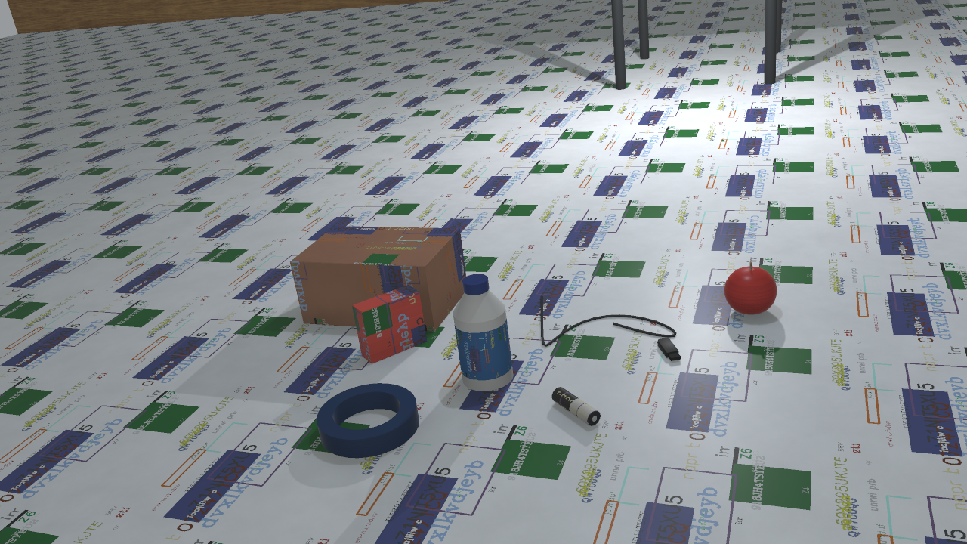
- Quick one: depth of the battery @ <576, 406>?
(A) 156.4 cm
(B) 35.3 cm
(C) 95.2 cm
(D) 58.0 cm
- C
- If you measured straight from the spot at <309, 131> to the battery @ <576, 406> with a ruler, what would you get?
(A) 156.1 cm
(B) 105.7 cm
(C) 230.5 cm
(D) 340.5 cm
- A
- Estimate how far from the lens the plug @ <668, 349> is.
(A) 105.6 cm
(B) 194.8 cm
- A
- What's the z-distance of the bottle @ <482, 336> from the camera?
(A) 100.2 cm
(B) 182.3 cm
- A
- Estimate the distance that separates the plug @ <668, 349> and the bottle @ <482, 336>.
(A) 87.3 cm
(B) 23.3 cm
(C) 45.1 cm
- B
- From this vantage point, how far off is the spot at <402, 68>?
(A) 83.8 cm
(B) 297.6 cm
(C) 560.8 cm
(D) 158.0 cm
- B
